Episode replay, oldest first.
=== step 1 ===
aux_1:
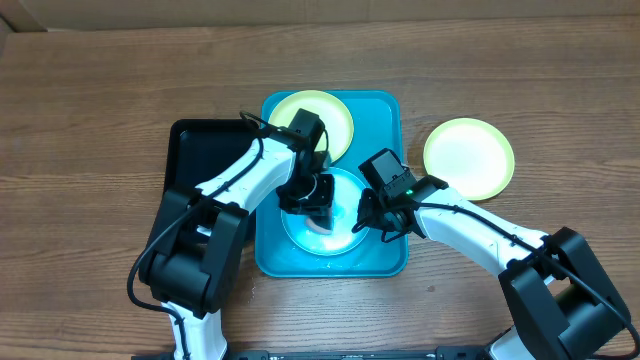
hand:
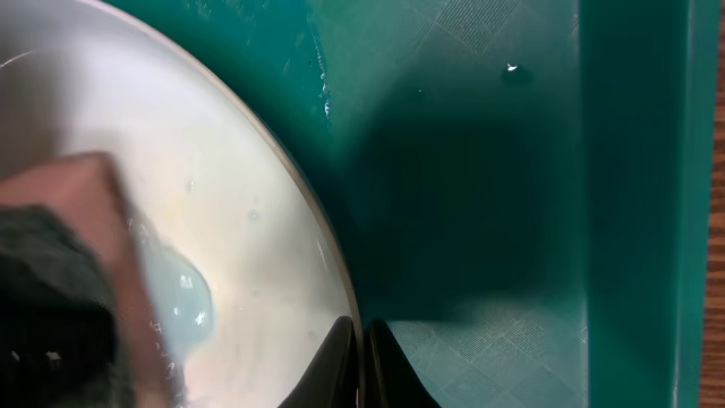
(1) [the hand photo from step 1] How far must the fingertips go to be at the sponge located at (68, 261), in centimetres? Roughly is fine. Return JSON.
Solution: {"answer_cm": 9}
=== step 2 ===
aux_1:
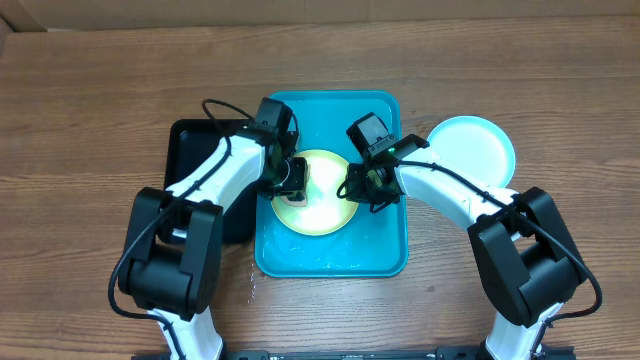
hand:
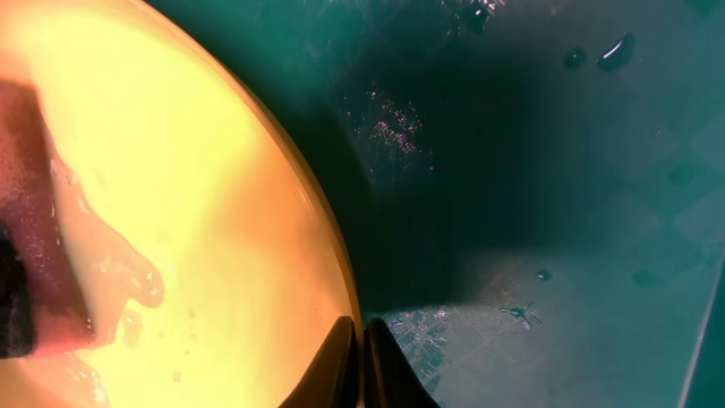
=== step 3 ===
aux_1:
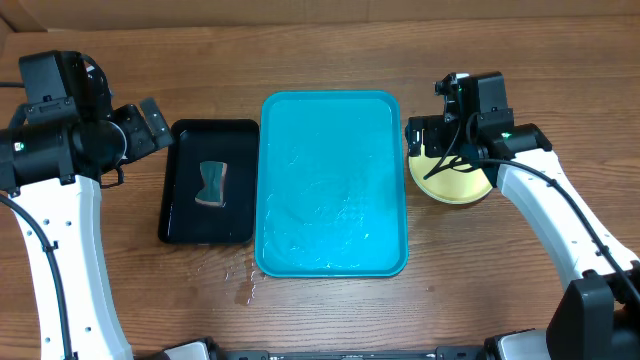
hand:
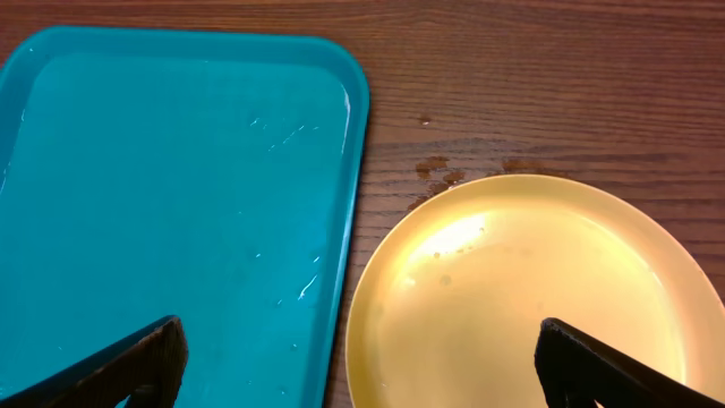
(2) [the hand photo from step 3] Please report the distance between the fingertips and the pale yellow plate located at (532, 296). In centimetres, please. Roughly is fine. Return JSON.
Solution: {"answer_cm": 15}
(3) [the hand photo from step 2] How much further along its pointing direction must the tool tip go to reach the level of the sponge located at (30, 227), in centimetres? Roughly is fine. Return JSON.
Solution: {"answer_cm": 4}
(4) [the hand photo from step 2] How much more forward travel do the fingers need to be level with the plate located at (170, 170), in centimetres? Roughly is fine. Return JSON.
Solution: {"answer_cm": 3}
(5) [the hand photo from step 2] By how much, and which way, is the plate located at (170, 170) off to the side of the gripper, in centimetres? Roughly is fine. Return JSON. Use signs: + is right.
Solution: {"right_cm": -6}
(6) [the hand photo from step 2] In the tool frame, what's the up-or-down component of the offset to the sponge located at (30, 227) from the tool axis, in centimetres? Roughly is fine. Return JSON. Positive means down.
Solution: {"down_cm": -1}
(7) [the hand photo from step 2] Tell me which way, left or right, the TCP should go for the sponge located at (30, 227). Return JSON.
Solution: {"answer": "left"}
